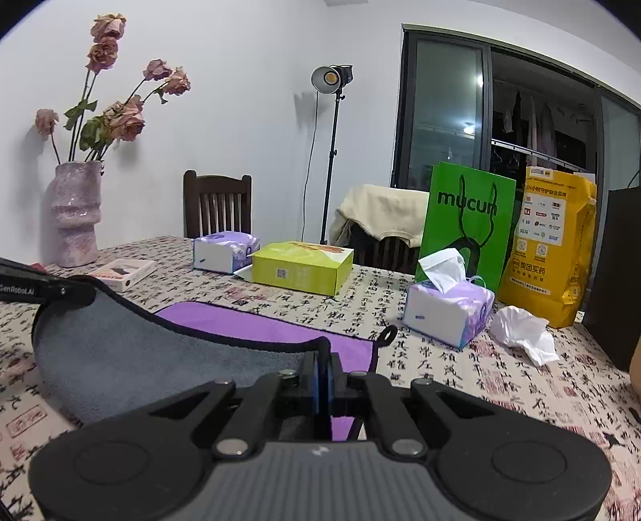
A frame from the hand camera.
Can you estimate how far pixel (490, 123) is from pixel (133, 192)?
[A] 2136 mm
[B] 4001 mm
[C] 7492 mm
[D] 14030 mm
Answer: A
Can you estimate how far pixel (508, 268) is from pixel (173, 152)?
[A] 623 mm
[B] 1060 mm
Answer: B
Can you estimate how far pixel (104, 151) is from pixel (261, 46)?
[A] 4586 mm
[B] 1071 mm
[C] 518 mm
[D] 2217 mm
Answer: B
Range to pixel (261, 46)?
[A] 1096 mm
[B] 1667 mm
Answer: A
